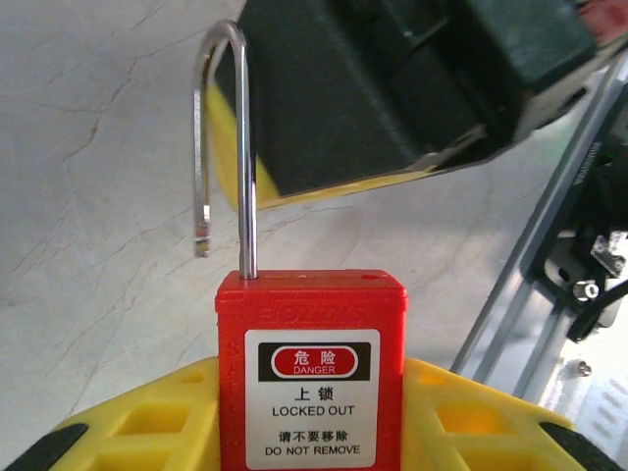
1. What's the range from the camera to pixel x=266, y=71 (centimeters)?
8.7 cm
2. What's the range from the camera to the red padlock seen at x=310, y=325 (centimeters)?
7.5 cm
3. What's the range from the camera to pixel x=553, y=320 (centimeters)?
25.6 cm
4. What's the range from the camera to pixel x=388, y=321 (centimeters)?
7.6 cm
